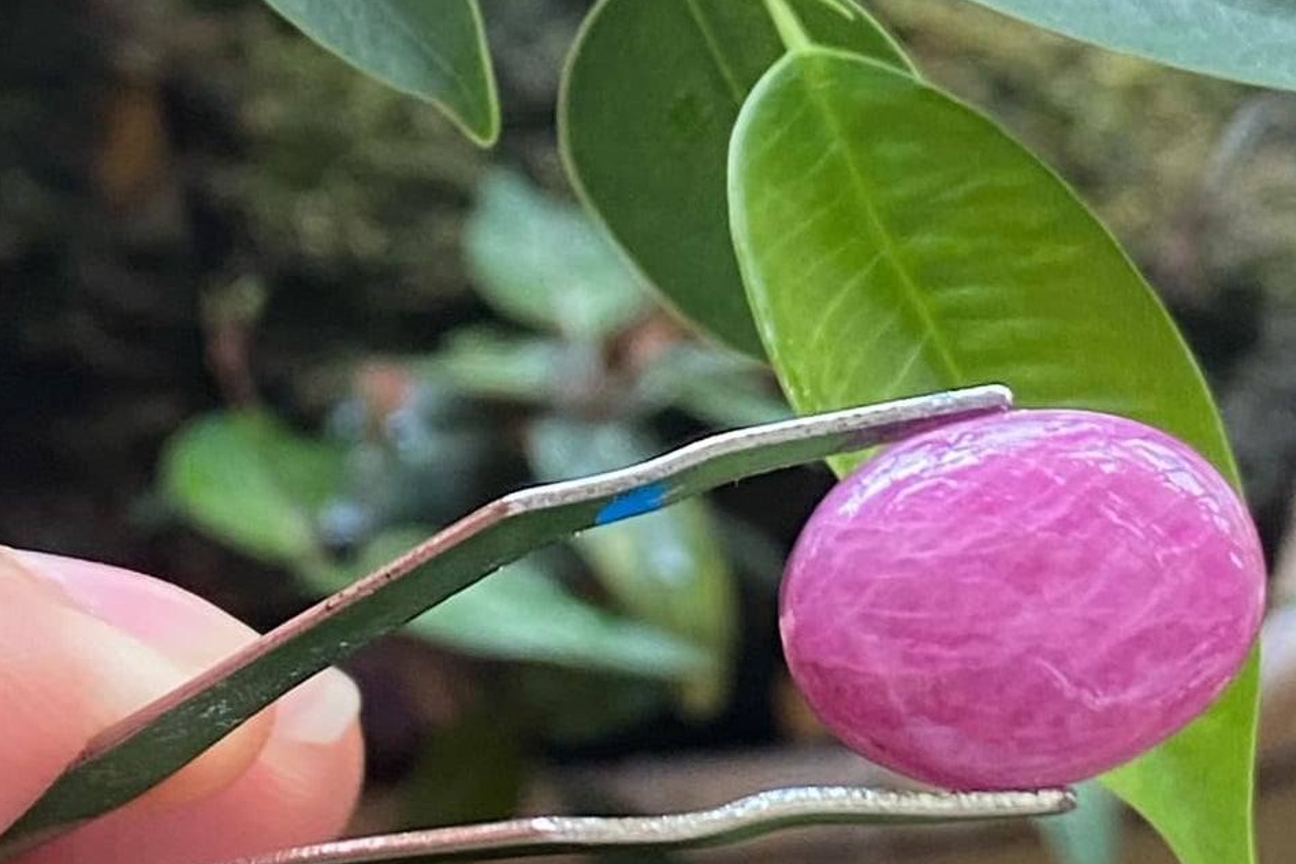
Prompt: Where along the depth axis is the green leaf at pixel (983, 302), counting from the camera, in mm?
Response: about 116 millimetres

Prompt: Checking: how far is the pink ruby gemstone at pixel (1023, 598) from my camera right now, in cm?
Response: about 10 centimetres

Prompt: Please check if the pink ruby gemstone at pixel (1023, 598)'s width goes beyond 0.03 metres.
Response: no

